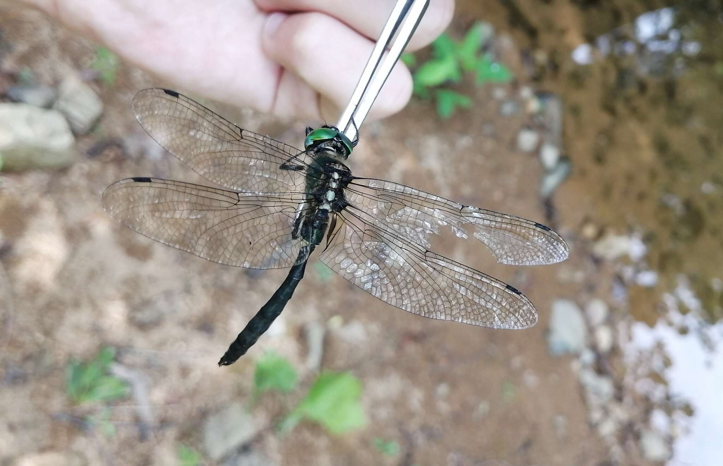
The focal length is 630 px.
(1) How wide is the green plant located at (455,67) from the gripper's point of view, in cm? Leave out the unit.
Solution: 8.4
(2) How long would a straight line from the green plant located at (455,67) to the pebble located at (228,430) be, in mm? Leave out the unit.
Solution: 397
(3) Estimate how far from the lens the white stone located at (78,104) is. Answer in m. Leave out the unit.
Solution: 0.497
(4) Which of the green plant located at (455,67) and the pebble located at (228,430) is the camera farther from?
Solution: green plant
